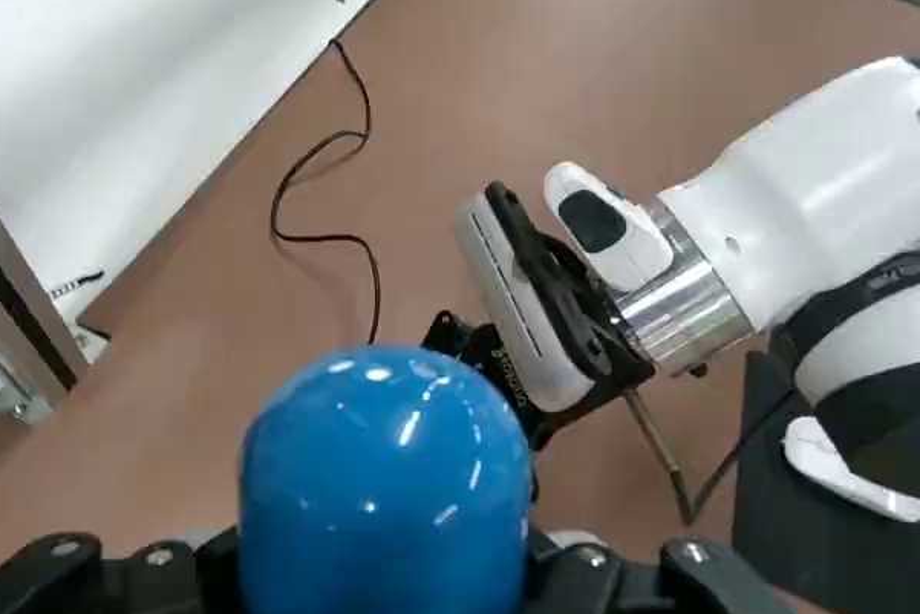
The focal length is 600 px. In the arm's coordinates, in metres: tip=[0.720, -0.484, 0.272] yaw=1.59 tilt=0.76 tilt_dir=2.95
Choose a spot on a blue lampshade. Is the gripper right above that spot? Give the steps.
Blue lampshade: at (384, 492)
Where the gripper would land: (401, 490)
Gap right in the image ≈ -0.009 m
Gap up in the image ≈ -0.018 m
Image right, in the arm's axes = (cos(yaw), sin(yaw)) = (cos(1.59), sin(1.59)) = (-0.019, 1.000)
Image up, in the arm's axes = (-sin(yaw), cos(yaw)) = (-1.000, -0.019)
Move = gap right × image right + gap up × image up = -0.009 × (-0.019, 1.000) + (-0.018) × (-1.000, -0.019) = (0.018, -0.009) m
Target = tip + move = (0.720, -0.484) + (0.018, -0.009) = (0.738, -0.493) m
Distance to move = √(0.018² + (-0.009)²) = 0.02012 m
Lined up (within 0.02 m)? 0.02012 ≥ 0.02, so no
